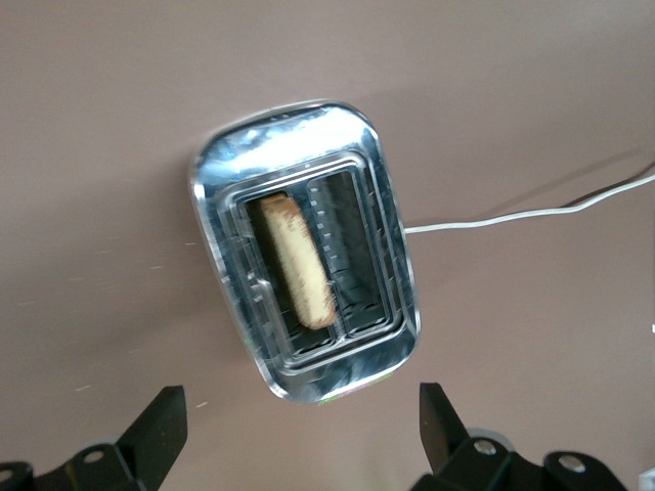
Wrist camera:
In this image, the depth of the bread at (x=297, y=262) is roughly 12 inches.
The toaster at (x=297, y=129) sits 12 inches from the camera.
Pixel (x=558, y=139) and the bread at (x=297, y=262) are 18 inches apart.
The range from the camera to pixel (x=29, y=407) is 18 inches.
